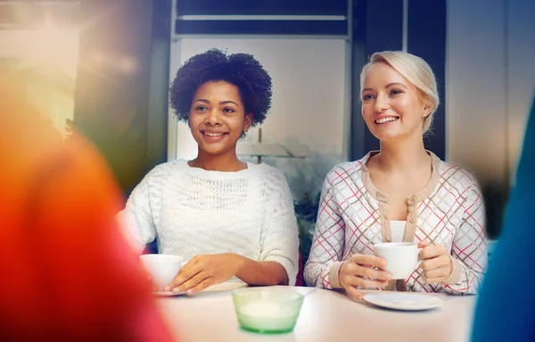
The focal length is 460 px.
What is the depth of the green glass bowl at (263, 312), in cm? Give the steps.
Endpoints: (232, 301), (303, 301)
True size ≈ 9.9 cm
Apparent size = 303 - 232 = 71 px
Depth = focal length * true size / apparent size = 460 * 9.9 / 71 = 64.1 cm
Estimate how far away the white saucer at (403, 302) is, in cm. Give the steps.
Endpoints: (363, 298), (443, 303)
True size ≈ 14.0 cm
Apparent size = sqrt((443 - 363)^2 + (303 - 298)^2) = 80 px
Depth = focal length * true size / apparent size = 460 * 14.0 / 80 = 80.5 cm
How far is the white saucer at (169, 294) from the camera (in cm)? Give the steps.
Endpoints: (154, 294), (185, 294)
True size ≈ 5.5 cm
Apparent size = 185 - 154 = 31 px
Depth = focal length * true size / apparent size = 460 * 5.5 / 31 = 81.6 cm
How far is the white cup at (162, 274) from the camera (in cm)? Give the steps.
Endpoints: (142, 262), (184, 262)
True size ≈ 7.2 cm
Apparent size = 184 - 142 = 42 px
Depth = focal length * true size / apparent size = 460 * 7.2 / 42 = 78.9 cm
